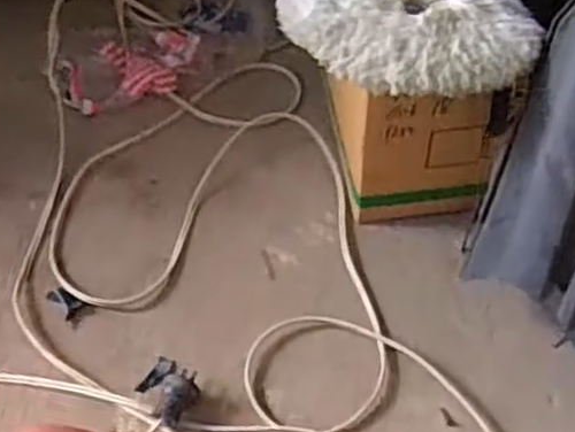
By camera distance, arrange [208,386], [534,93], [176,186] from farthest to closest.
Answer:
[176,186], [208,386], [534,93]

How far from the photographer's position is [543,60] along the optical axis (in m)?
0.705

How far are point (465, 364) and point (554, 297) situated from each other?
142 millimetres

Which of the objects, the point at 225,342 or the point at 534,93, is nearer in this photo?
the point at 534,93

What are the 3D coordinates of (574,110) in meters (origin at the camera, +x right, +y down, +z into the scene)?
(0.233, -0.085, 0.658)

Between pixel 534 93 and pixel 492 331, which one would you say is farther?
pixel 492 331

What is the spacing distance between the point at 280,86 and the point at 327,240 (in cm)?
22.8

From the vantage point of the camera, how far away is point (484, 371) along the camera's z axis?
78.8 cm

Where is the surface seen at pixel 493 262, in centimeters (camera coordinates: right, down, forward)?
(17.8, 4.0, 70.4)

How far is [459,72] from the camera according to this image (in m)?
0.660

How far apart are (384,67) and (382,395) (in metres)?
0.313

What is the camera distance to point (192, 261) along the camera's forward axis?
2.831 ft

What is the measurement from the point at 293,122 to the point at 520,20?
308 millimetres

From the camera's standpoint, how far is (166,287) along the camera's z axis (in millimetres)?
846

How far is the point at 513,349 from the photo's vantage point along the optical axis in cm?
80.5

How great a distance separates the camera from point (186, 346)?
0.807 metres

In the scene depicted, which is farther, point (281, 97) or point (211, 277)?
point (281, 97)

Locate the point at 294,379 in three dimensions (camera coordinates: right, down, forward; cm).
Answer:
(0.7, 15.7, 78.8)

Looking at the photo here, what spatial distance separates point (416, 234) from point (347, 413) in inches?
8.46

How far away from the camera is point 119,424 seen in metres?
0.765

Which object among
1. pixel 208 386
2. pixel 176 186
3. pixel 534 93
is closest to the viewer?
pixel 534 93

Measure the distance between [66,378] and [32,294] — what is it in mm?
106

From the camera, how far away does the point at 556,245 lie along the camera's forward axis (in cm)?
67.3
